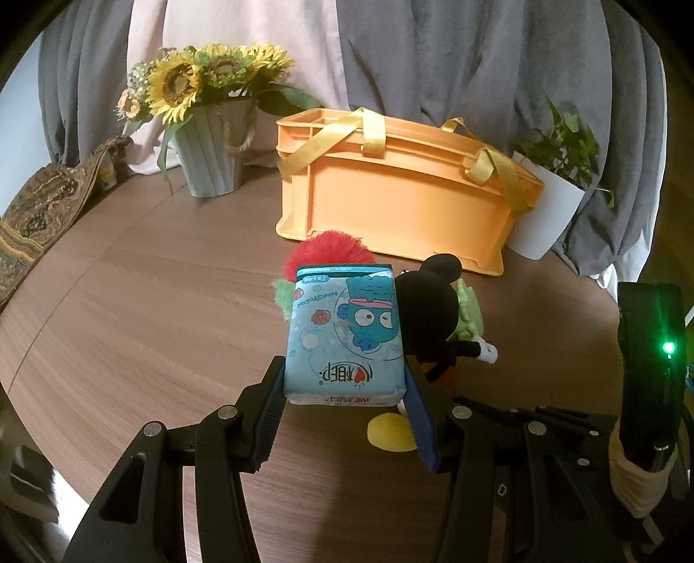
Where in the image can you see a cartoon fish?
(368, 325)

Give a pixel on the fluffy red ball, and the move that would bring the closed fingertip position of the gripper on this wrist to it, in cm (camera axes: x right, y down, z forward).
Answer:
[330, 251], offset (-1.0, -6.6, 6.1)

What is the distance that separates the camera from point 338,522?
0.390 ft

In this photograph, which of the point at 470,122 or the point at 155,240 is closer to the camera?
the point at 155,240

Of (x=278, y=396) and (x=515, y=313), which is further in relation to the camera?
(x=515, y=313)

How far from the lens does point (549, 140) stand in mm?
237

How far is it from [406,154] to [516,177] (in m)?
0.109

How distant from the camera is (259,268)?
0.894 ft

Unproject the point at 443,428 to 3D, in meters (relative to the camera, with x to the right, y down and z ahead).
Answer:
(0.031, 0.042, 0.071)

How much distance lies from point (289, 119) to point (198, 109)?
0.161m

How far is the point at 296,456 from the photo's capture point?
0.488ft

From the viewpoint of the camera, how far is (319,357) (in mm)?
108

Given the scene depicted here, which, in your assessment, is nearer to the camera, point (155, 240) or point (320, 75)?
point (155, 240)

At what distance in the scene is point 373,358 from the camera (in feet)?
0.353

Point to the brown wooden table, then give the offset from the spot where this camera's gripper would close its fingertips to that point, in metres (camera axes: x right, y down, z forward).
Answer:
(143, 312), offset (-0.199, -0.017, 0.080)

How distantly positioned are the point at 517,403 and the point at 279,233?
30.3cm

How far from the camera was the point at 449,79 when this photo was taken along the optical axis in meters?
0.332

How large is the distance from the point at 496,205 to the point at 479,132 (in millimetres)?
236

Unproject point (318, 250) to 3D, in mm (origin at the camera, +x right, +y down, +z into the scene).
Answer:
(-19, -32, 193)

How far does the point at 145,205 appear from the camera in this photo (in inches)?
14.34
